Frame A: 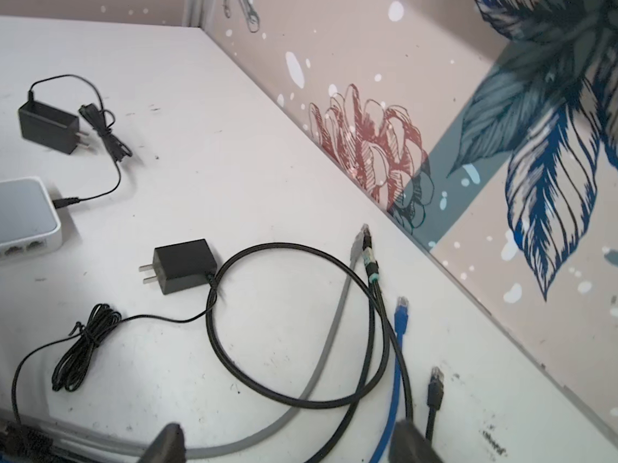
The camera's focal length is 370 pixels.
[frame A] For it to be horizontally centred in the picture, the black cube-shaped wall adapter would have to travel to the right.
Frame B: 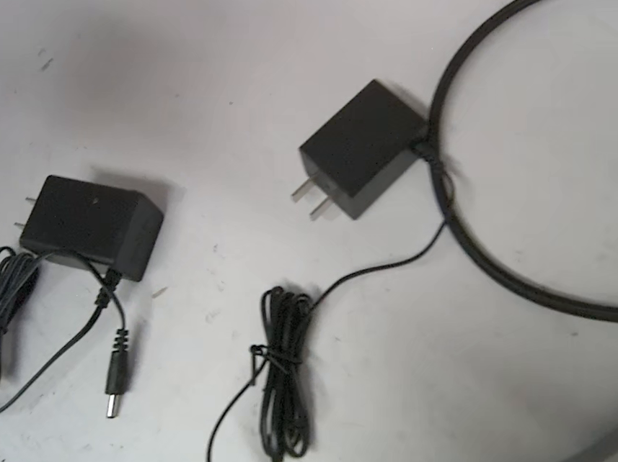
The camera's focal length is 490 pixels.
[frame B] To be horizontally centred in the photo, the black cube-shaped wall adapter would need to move right.
